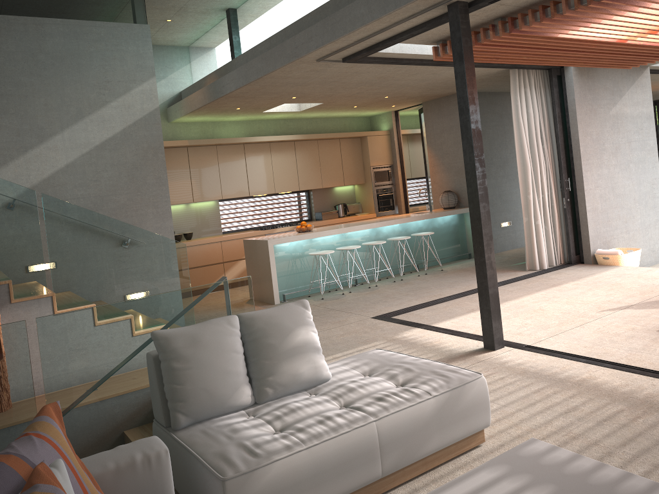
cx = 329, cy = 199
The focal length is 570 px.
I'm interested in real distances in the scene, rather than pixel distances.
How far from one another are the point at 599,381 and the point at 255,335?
7.90 feet

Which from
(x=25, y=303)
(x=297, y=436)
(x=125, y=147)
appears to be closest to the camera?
(x=297, y=436)

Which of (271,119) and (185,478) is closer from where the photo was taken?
(185,478)

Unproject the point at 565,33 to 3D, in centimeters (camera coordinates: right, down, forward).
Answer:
(229, -161, 552)

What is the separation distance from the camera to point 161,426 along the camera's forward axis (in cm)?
296

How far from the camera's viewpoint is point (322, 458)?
99.8 inches

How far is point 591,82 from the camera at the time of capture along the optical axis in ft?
28.0

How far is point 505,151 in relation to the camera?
10653 millimetres

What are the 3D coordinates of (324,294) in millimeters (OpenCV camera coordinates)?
(-70, 1374, 8222)

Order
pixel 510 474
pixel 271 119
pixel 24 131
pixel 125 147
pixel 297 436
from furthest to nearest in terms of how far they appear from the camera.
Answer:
pixel 271 119 > pixel 125 147 > pixel 24 131 > pixel 297 436 > pixel 510 474

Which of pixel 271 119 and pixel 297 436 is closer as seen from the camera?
pixel 297 436

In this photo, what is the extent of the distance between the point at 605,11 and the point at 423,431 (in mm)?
3973

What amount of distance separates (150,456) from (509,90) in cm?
975

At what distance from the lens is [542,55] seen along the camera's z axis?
21.6ft

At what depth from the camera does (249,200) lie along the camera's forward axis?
1079 cm

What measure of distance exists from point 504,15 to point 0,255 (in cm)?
504

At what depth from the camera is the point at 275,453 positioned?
2.46 metres

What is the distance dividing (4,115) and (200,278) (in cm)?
417

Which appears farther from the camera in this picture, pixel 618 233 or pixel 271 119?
pixel 271 119

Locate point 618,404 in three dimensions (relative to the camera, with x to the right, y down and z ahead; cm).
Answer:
(178, 126, 349)

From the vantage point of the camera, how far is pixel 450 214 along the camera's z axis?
9792mm

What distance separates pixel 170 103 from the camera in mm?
9884

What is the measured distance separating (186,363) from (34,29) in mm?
5093
